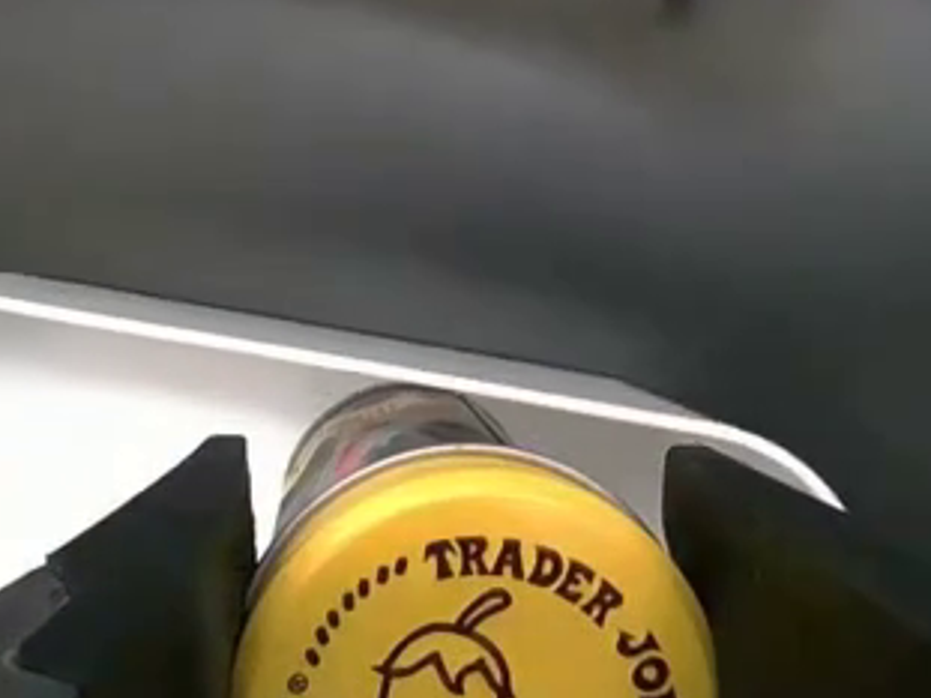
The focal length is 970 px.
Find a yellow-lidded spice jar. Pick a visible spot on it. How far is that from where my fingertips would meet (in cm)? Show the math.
Where the fingertips would meet: pixel (464, 483), depth ≈ 10.9 cm
Yellow-lidded spice jar: pixel (474, 675), depth ≈ 8.5 cm
Forward = object depth - fingertip depth = 8.5 - 10.9 = -2.4 cm
Right of the fingertips ≈ -0.1 cm
Down from the fingertips ≈ 1.3 cm
Straight-line distance = √(forward² + right² + down²) = √((-2.4)² + (-0.1)² + 1.3²) = 2.7 cm
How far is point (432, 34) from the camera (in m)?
0.210
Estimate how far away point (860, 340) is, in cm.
20.2
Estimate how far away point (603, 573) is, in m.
0.084
